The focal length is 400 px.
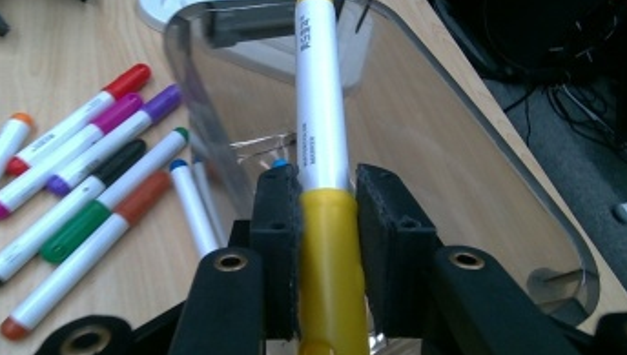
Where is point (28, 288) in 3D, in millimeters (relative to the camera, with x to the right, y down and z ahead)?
(-176, 69, 235)

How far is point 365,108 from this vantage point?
0.332 m

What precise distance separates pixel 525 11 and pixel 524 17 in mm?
21

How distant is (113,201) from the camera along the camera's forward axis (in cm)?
26.5

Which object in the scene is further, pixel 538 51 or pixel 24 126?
pixel 538 51

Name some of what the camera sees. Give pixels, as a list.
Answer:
- white-barrelled yellow marker (321, 104)
- clear plastic bin (462, 115)

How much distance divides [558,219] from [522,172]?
3.2 centimetres

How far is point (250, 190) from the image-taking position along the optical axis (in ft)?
0.560

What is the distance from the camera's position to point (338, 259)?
0.300 feet

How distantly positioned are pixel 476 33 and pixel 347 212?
1801 millimetres

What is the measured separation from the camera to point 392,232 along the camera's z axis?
76 millimetres

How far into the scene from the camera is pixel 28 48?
324mm

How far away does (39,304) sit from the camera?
0.222 metres

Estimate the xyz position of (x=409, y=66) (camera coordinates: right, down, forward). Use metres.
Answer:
(0.066, -0.078, 0.279)

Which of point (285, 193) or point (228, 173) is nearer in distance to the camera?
point (285, 193)

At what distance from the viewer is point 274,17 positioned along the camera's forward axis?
0.253m

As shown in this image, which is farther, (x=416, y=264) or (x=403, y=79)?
(x=403, y=79)

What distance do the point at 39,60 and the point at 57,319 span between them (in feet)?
0.719
